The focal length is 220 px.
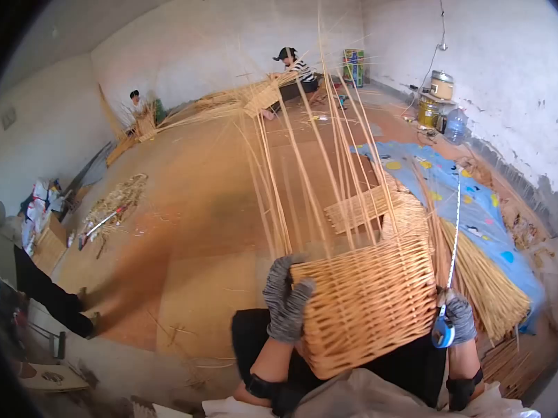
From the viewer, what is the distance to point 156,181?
6.022 feet

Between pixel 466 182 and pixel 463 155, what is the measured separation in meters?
0.458

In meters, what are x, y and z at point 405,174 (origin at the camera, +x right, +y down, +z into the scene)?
(0.801, -0.229, 1.189)

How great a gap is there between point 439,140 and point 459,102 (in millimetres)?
468

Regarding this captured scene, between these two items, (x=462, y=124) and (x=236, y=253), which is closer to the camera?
(x=236, y=253)

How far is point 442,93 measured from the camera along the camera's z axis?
1.380 metres

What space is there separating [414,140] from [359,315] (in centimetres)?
196.7

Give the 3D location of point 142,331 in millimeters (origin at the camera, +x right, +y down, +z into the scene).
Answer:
(-729, 620, 816)

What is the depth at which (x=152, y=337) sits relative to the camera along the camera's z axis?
0.797 metres

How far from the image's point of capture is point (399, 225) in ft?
3.222

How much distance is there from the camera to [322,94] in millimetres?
2211

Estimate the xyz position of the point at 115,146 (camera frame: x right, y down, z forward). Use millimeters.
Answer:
(-3018, -1159, 2966)

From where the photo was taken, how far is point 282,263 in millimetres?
305

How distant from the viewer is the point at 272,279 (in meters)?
0.296

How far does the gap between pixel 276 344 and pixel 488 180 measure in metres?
1.806

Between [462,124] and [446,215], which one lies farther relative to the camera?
[462,124]

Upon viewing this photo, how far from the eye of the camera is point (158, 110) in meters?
2.727

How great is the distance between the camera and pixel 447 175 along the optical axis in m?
1.108

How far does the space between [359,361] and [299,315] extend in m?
0.130

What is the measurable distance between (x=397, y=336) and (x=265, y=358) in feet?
0.718
